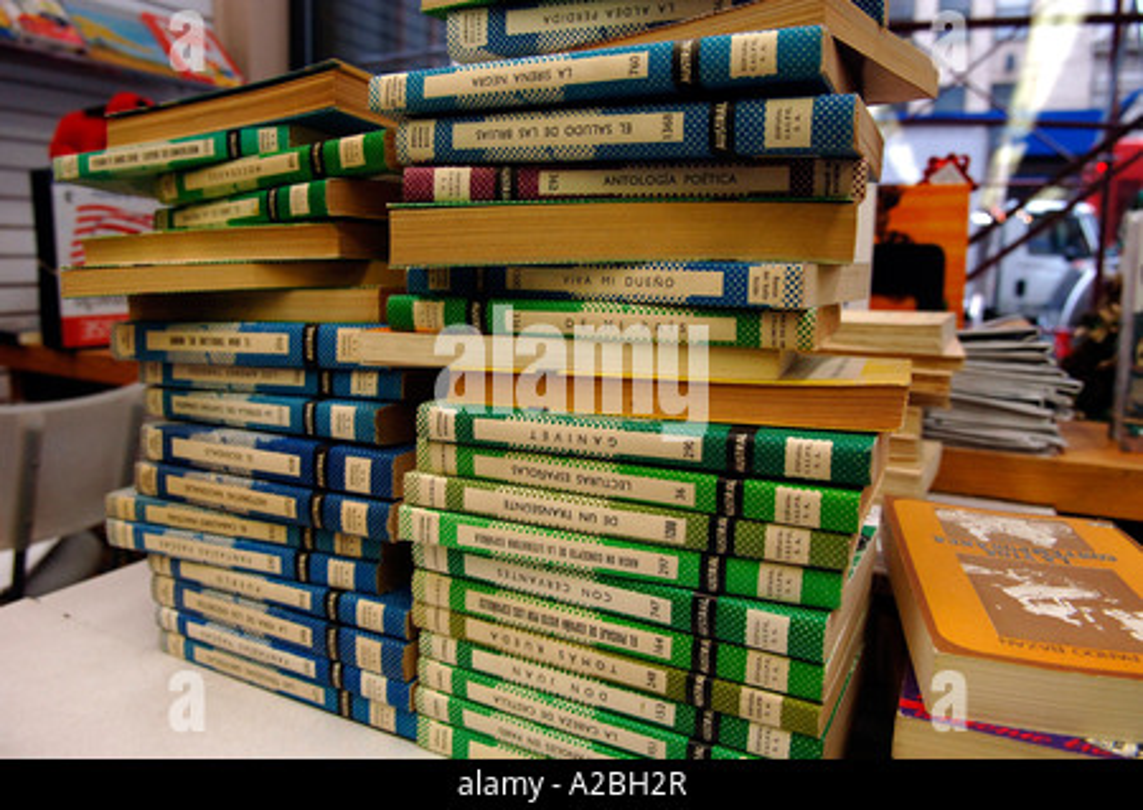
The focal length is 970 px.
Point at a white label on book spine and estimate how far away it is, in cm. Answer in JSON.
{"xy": [570, 130], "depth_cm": 35.9}
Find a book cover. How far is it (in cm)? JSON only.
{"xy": [651, 130], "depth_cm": 34.7}
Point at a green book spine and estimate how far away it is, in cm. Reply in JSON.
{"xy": [661, 443], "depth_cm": 35.8}
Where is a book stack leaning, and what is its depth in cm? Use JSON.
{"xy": [265, 394], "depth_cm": 46.6}
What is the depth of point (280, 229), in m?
0.453
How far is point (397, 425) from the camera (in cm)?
44.2
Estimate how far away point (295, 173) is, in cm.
44.8
